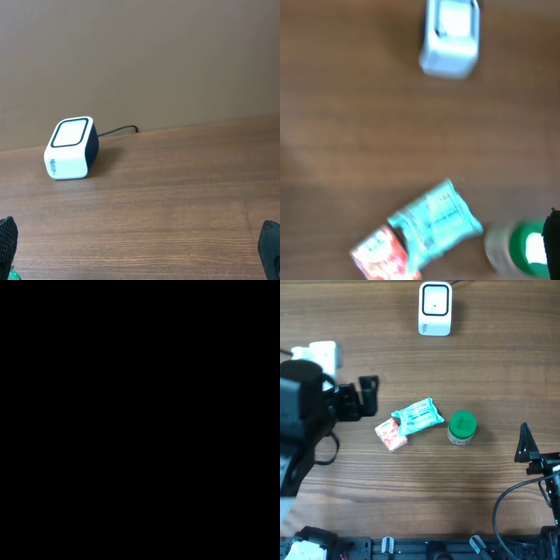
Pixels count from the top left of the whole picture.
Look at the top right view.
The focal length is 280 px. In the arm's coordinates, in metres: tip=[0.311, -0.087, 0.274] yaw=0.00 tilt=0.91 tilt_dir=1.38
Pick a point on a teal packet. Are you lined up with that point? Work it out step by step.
Teal packet: pixel (434, 221)
Spot straight below the gripper: (345, 248)
Error right in the picture ≈ 0.113 m
Error up in the picture ≈ 0.035 m
Picture right, in the arm's axes = (cos(yaw), sin(yaw)) = (cos(0.00), sin(0.00)) = (1.000, 0.000)
Picture up, in the arm's axes = (-sin(yaw), cos(yaw)) = (0.000, 1.000)
Move = error right · picture right + error up · picture up = 0.113 · (1.000, 0.000) + 0.035 · (0.000, 1.000) = (0.113, 0.035) m
Goal = tip + move = (0.311, -0.087) + (0.113, 0.035) = (0.424, -0.052) m
Length of the move = √(0.113² + 0.035²) = 0.118 m
Lined up (within 0.02 m)? 0.118 ≥ 0.02, so no
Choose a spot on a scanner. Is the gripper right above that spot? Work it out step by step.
Scanner: pixel (451, 30)
Spot straight below the gripper: (345, 248)
Error right in the picture ≈ 0.133 m
Error up in the picture ≈ 0.329 m
Picture right, in the arm's axes = (cos(yaw), sin(yaw)) = (cos(0.00), sin(0.00)) = (1.000, 0.000)
Picture up, in the arm's axes = (-sin(yaw), cos(yaw)) = (0.000, 1.000)
Move = error right · picture right + error up · picture up = 0.133 · (1.000, 0.000) + 0.329 · (0.000, 1.000) = (0.133, 0.329) m
Goal = tip + move = (0.311, -0.087) + (0.133, 0.329) = (0.444, 0.242) m
Length of the move = √(0.133² + 0.329²) = 0.355 m
Lined up (within 0.02 m)? 0.355 ≥ 0.02, so no
